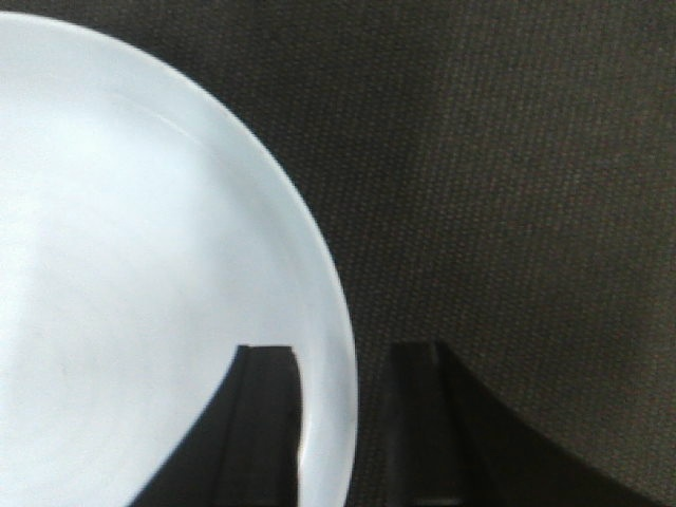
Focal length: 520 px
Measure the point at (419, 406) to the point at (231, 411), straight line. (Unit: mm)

30

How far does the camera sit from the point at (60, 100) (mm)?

136

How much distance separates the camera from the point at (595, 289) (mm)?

152

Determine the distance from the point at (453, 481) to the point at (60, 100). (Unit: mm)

128

